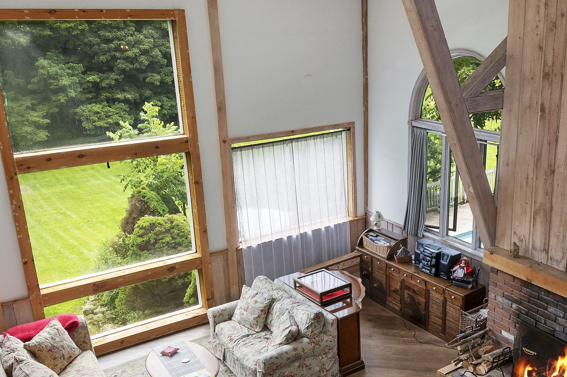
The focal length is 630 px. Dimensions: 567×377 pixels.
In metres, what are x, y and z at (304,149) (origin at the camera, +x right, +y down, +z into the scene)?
(0.28, -0.47, 7.79)

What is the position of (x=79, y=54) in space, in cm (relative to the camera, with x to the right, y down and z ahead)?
(-187, -125, 643)

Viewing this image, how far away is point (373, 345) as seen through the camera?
21.6 ft

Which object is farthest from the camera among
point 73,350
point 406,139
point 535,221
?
point 406,139

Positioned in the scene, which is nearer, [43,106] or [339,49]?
[43,106]

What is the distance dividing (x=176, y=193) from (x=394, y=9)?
319 cm

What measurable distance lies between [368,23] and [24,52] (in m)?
3.73

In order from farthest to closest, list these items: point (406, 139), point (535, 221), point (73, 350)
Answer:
point (406, 139) > point (73, 350) > point (535, 221)

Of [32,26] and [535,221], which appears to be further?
[32,26]

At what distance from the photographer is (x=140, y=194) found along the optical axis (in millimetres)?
7034

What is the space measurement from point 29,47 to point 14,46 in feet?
0.38

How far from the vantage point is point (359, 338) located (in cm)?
615

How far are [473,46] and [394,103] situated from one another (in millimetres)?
1502

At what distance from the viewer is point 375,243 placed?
757 centimetres

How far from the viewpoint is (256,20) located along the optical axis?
7124 mm

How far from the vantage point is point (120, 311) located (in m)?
7.23

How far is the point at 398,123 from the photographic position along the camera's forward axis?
7436mm

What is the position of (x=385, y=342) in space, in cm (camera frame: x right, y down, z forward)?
(111, 166, 665)

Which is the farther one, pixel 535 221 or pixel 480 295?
pixel 480 295

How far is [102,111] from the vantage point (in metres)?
6.64

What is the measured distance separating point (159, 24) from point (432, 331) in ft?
14.1

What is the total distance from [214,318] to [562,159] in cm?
379

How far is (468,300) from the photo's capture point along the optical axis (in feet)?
20.5
